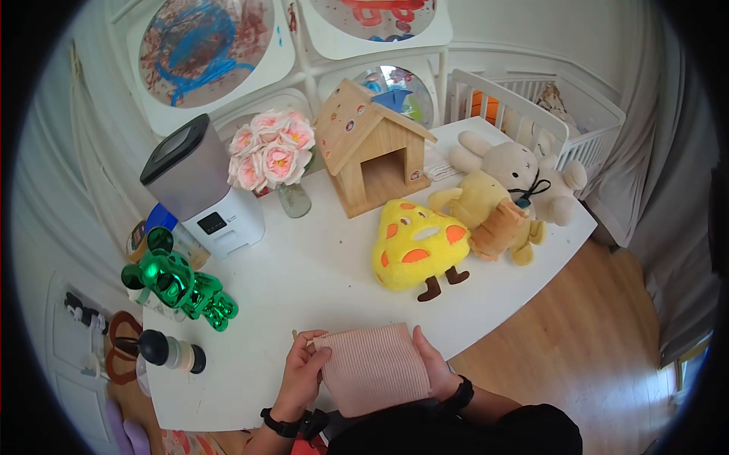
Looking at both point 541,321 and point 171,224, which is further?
point 541,321

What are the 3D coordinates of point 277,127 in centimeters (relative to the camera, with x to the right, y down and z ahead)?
(-17.6, -18.2, 39.4)

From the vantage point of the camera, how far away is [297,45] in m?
0.464

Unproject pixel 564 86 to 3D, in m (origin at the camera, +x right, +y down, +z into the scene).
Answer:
(1.313, -0.925, 0.952)

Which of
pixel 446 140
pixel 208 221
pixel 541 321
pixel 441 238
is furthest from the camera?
pixel 541 321

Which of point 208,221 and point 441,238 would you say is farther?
point 208,221

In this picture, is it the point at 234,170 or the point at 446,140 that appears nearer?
the point at 234,170

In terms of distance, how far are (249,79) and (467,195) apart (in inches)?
22.82

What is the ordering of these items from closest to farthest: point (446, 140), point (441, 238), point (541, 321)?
point (441, 238) → point (446, 140) → point (541, 321)

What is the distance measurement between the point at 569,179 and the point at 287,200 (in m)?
0.677

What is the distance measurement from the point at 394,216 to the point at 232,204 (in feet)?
1.193

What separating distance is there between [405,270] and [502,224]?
0.188 metres

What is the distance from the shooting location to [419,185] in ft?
1.913

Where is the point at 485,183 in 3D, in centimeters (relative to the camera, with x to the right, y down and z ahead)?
(22.4, -7.7, 41.4)

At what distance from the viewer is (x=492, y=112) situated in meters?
0.779

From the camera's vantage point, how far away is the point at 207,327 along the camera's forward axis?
1.365 ft

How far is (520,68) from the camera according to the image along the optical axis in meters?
0.964

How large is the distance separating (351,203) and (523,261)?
40.8 cm

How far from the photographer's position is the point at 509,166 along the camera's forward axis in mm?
466

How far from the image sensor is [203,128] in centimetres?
34.3

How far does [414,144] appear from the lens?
0.484 meters

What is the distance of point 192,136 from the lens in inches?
12.77

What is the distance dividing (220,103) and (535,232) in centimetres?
78.2
